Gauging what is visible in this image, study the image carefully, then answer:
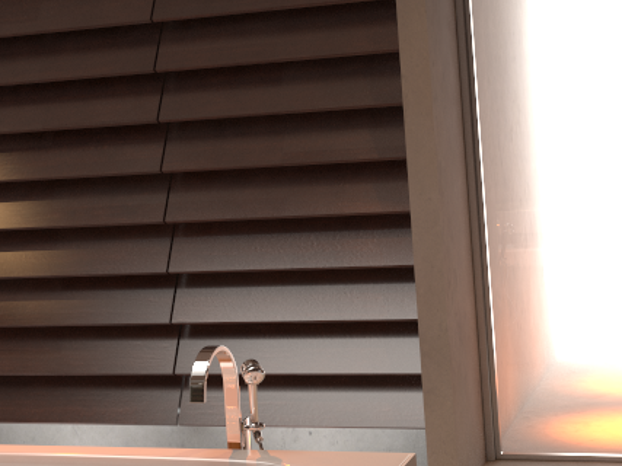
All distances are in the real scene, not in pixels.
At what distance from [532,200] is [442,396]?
2.79ft

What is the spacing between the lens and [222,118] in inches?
191

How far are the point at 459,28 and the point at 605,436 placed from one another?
1569 mm

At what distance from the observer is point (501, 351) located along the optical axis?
4.86 metres

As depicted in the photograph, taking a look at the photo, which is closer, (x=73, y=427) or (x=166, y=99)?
(x=166, y=99)

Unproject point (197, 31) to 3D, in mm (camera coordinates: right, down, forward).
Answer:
(-428, -759, 4809)

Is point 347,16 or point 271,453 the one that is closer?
point 271,453

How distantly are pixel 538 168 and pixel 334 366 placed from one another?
104 centimetres

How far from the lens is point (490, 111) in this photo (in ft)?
15.7

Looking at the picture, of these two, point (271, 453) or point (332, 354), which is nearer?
point (271, 453)

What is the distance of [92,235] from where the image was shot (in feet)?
16.5

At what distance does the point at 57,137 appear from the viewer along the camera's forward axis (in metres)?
5.04

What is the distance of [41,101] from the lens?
5020mm

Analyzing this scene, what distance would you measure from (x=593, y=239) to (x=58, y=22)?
2.17 m

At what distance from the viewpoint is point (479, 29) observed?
4771 mm

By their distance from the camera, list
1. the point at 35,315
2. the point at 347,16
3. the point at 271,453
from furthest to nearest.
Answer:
the point at 35,315
the point at 347,16
the point at 271,453

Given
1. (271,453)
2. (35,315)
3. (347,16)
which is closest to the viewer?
(271,453)

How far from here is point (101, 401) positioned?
16.5 feet

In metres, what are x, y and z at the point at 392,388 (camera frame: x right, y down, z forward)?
(0.29, 0.55, 4.70)

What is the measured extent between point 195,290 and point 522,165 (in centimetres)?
130

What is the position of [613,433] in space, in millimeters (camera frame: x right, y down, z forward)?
(1088, 714, 4771)

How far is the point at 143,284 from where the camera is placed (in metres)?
4.97

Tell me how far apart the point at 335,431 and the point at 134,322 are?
85cm
